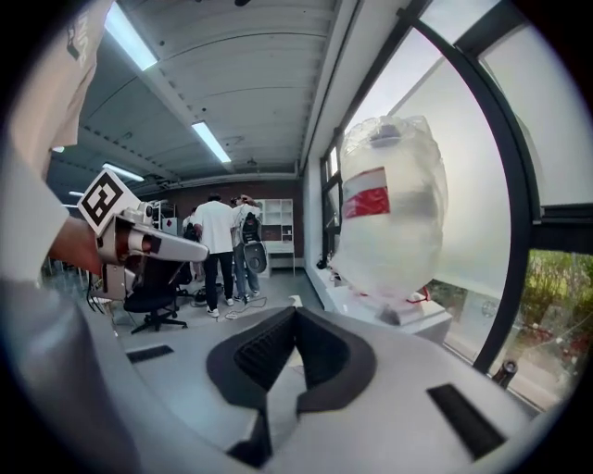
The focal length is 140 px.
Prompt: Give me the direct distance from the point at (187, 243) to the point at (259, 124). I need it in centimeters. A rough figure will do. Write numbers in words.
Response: Two hundred sixty-three centimetres

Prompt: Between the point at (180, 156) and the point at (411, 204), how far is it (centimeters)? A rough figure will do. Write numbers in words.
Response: Three hundred ninety-seven centimetres

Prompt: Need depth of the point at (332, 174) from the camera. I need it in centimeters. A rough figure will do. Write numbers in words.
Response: Two hundred thirty-nine centimetres

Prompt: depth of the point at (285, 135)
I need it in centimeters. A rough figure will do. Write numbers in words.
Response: Two hundred twenty-four centimetres

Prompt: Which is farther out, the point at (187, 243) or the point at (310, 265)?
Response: The point at (310, 265)

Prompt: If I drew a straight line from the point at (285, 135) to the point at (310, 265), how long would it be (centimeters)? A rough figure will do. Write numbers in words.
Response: Two hundred fifty-three centimetres

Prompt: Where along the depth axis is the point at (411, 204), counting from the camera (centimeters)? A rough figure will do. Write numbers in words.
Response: Twenty-two centimetres

